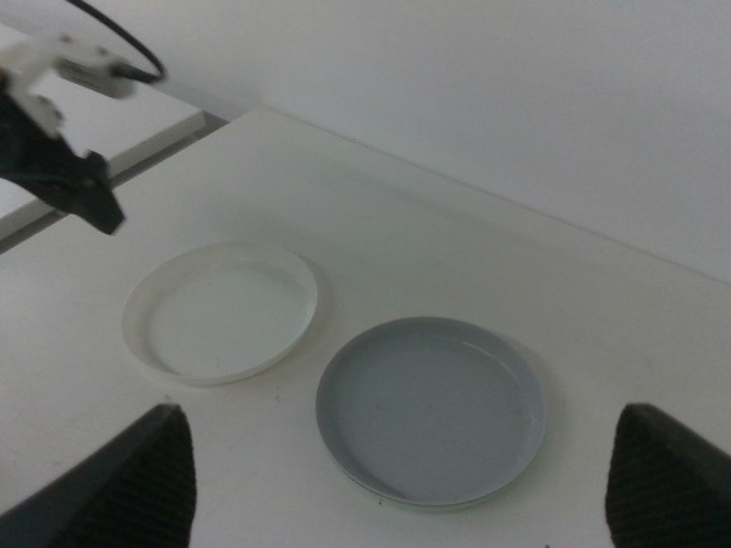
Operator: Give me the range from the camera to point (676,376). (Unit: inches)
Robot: 23.0 in
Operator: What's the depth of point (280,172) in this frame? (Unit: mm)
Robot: 837 mm
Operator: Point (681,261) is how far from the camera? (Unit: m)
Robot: 0.678 m
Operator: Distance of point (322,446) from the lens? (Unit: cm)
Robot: 54.3 cm
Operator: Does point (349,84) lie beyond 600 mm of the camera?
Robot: Yes
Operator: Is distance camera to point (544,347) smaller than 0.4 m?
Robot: No
